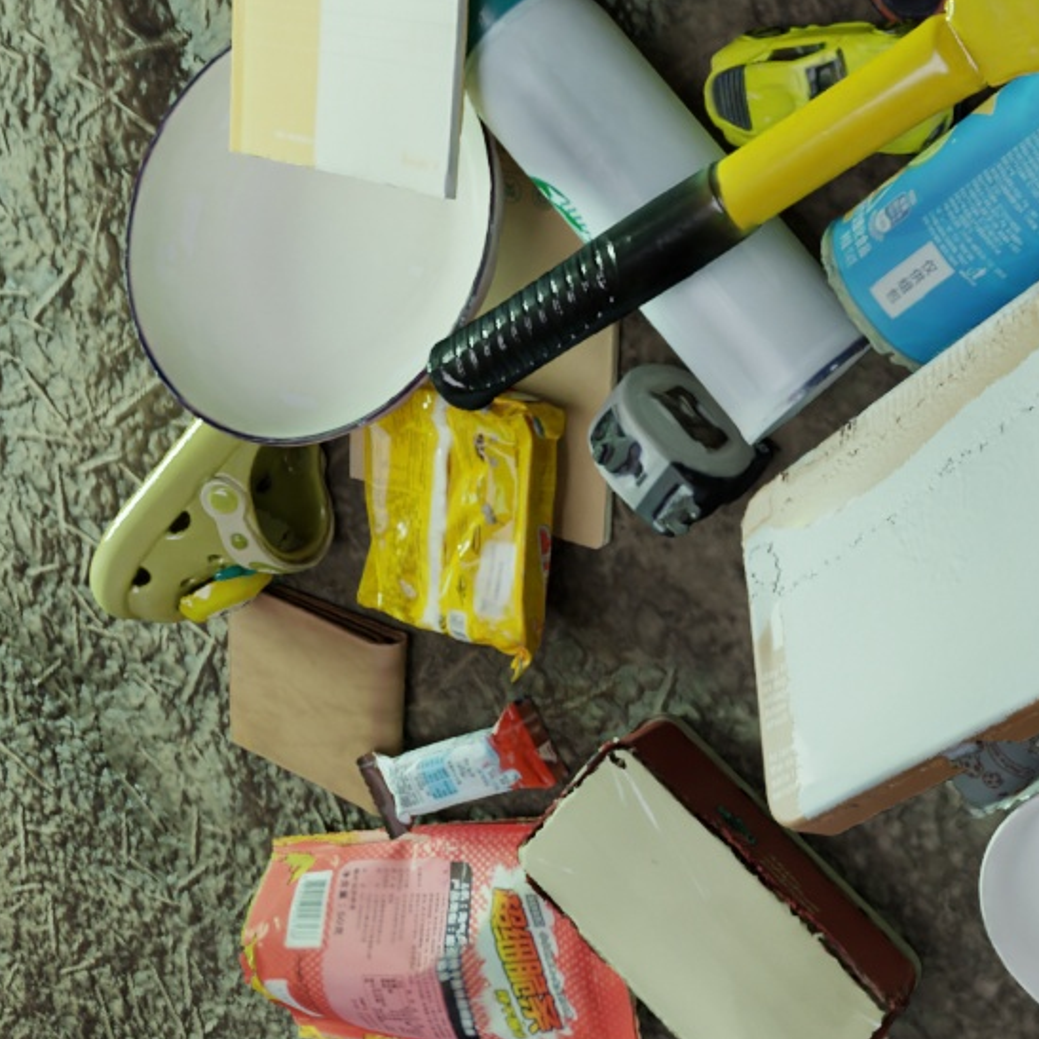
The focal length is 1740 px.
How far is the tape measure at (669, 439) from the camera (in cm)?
71.0
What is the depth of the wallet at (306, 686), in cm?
89.3
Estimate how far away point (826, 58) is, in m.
0.628
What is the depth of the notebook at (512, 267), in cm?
77.7
